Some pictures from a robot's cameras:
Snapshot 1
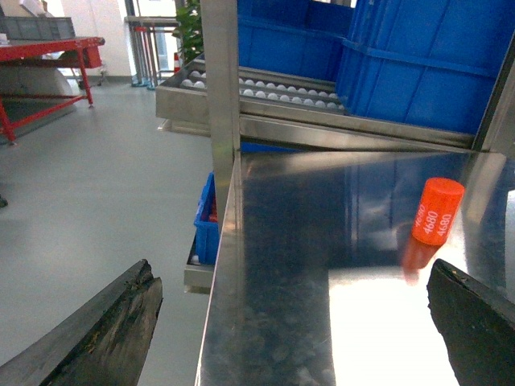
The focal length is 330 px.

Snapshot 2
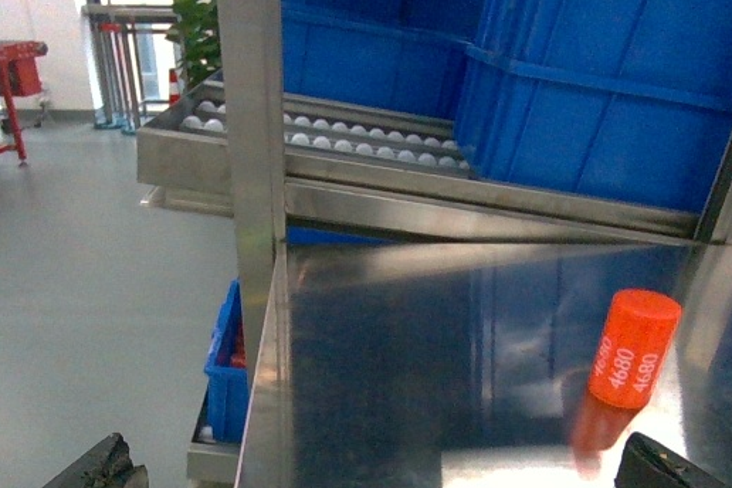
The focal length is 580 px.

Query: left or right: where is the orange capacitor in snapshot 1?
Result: Right
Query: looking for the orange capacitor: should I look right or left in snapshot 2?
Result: Right
